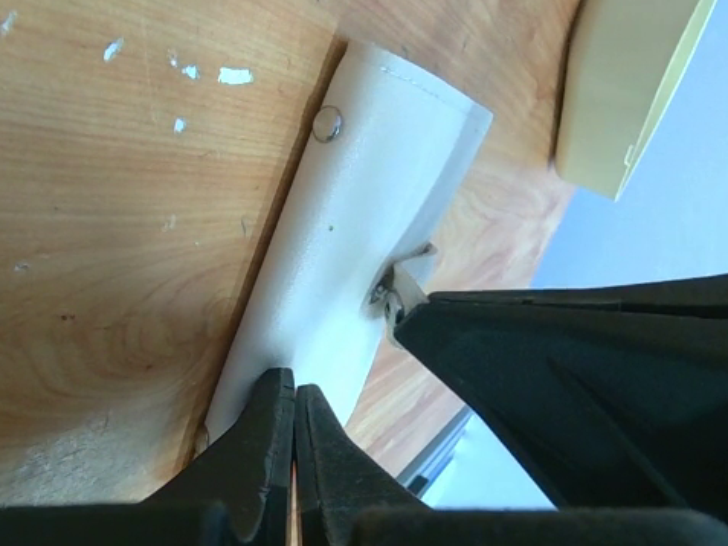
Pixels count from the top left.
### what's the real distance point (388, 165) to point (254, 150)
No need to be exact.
Roughly 4 centimetres.

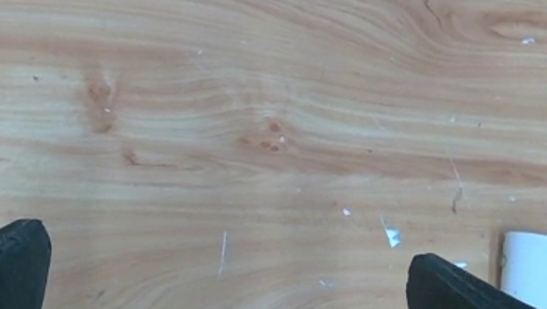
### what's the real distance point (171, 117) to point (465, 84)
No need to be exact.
Roughly 18 centimetres.

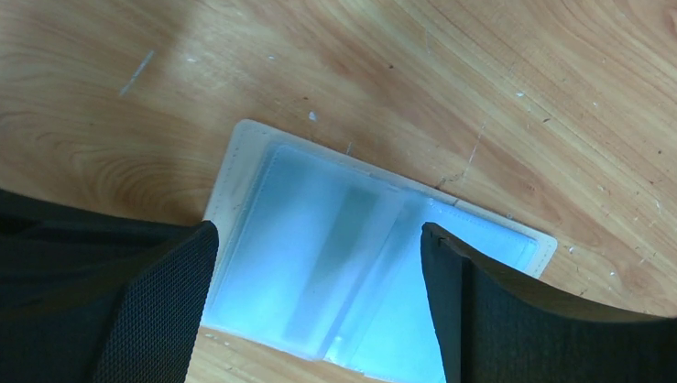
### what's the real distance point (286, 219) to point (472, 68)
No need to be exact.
Roughly 10 centimetres.

